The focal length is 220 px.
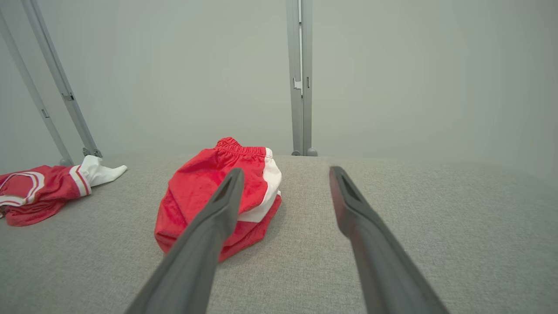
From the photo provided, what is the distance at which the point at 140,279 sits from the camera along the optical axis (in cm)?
23.3

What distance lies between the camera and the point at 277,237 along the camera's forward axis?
0.27 metres

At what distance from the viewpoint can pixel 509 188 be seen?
1.118 feet

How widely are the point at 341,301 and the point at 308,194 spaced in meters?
0.16

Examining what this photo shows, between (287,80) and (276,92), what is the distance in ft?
0.18

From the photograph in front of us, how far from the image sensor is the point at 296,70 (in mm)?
709

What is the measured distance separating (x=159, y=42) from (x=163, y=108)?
24.2cm

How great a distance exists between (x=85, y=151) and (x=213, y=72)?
0.80 meters

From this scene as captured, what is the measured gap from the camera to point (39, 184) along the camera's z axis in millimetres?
351

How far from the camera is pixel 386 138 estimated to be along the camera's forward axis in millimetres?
742

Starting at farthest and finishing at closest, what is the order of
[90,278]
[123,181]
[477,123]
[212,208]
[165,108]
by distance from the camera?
1. [165,108]
2. [477,123]
3. [123,181]
4. [90,278]
5. [212,208]

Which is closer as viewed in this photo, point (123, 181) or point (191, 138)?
point (123, 181)

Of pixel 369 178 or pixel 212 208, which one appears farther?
pixel 369 178

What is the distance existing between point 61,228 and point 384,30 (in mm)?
854

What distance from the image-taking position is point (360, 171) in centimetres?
41.2

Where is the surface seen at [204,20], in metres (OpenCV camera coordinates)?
(-0.245, -0.449, 0.697)

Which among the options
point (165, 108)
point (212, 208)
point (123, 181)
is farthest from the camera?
point (165, 108)

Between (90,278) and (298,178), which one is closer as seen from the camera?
(90,278)

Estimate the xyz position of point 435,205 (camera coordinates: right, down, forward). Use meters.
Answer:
(0.226, 0.071, 0.306)

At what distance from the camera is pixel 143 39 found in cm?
76.2

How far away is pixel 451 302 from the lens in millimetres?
190

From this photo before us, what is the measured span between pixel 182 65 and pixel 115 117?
1.429 feet

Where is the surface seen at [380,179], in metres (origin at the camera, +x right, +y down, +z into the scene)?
(0.178, 0.040, 0.378)
